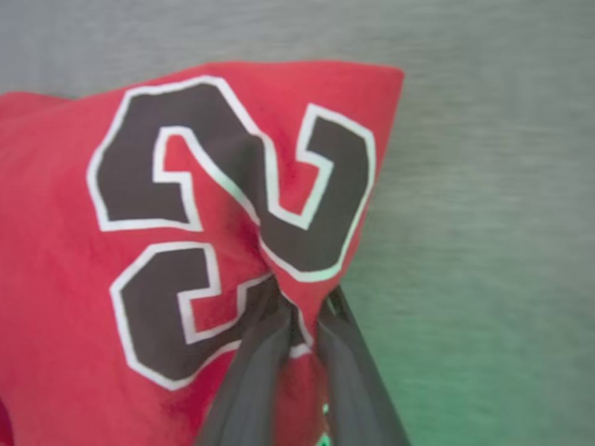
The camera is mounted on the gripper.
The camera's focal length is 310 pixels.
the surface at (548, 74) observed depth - 98 millimetres
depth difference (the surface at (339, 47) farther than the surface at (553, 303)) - 23 millimetres
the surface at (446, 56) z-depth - 106 millimetres
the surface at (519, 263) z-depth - 95 millimetres
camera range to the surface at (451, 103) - 104 millimetres
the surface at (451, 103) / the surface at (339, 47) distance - 47 millimetres
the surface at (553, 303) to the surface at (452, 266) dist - 32 millimetres
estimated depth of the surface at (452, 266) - 99 millimetres
